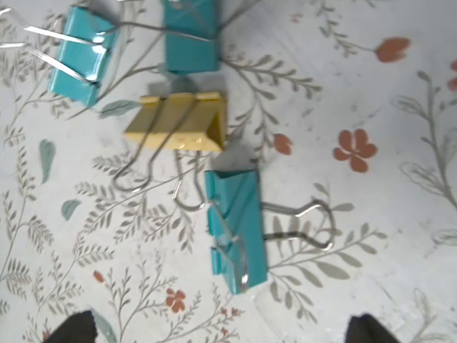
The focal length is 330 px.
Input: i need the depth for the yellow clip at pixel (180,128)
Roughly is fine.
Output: roughly 16 cm
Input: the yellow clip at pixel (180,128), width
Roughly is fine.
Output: roughly 3 cm
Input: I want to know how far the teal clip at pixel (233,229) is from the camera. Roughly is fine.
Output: roughly 15 cm
